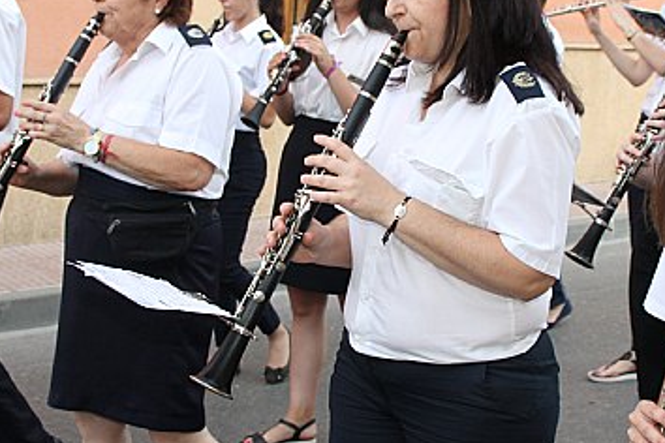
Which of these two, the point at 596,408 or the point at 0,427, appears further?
the point at 596,408

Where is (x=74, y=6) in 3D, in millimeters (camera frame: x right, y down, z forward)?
(-1546, -1291, 8045)

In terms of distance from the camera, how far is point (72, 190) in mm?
3611

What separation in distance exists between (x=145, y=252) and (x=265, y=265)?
26.9 inches

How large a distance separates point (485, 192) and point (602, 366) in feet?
12.7

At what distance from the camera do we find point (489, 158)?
7.98 ft

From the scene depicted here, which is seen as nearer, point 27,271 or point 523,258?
point 523,258

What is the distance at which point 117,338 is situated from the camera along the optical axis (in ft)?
11.0

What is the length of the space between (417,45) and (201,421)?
1.33 m

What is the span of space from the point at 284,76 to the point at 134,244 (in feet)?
6.45

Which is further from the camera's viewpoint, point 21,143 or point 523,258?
point 21,143

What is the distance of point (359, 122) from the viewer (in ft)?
8.66

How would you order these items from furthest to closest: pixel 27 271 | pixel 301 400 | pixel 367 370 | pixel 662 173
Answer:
1. pixel 27 271
2. pixel 301 400
3. pixel 367 370
4. pixel 662 173

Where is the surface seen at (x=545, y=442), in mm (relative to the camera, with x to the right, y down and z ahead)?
(413, 427, 2565)

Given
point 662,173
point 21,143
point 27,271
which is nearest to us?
point 662,173

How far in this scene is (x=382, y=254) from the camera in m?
2.57

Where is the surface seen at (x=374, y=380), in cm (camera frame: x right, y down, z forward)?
(8, 31, 260)

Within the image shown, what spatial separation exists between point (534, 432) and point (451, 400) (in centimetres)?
18

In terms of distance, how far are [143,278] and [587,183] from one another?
834 cm

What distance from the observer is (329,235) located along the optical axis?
282 cm

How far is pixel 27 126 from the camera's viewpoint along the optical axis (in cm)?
338

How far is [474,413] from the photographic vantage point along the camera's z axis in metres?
2.48

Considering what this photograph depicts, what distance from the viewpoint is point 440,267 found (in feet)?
7.98
